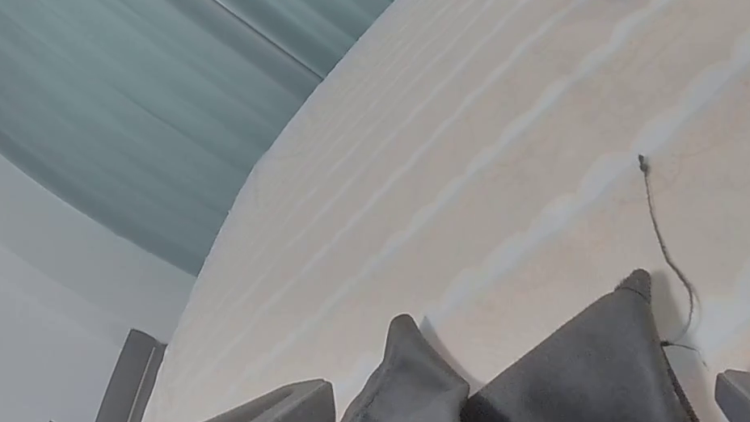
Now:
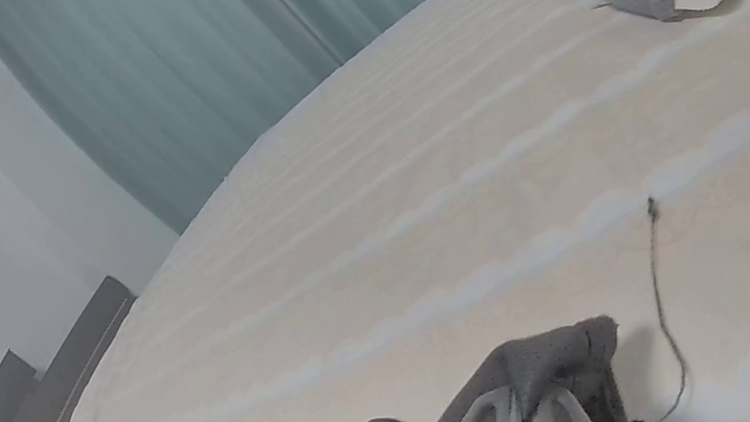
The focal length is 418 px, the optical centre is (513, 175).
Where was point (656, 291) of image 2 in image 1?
[657, 232]
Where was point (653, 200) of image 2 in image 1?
[643, 157]
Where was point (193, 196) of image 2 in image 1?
[201, 237]
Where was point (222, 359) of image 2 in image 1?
[274, 379]
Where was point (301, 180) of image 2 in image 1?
[311, 200]
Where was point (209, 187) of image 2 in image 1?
[216, 226]
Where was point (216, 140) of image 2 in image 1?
[213, 178]
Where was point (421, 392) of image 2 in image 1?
[475, 362]
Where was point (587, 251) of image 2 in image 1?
[594, 211]
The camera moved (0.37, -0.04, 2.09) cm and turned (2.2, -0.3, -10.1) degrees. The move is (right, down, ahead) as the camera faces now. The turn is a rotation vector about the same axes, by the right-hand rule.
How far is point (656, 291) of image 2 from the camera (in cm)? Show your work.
Match in image 1: (657, 232)
Lens distortion: too large to triangulate
Depth by eye ≈ 11.8 cm
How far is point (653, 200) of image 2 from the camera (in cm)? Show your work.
Match in image 1: (643, 157)
Lens distortion: small
With the camera's turn undone = (643, 157) rotated by (-2.2, 0.3, 10.1) degrees = (645, 196)
Parallax in x = 645 - 653 = -8 px, too small to triangulate
Depth by eye ≈ 14.3 cm
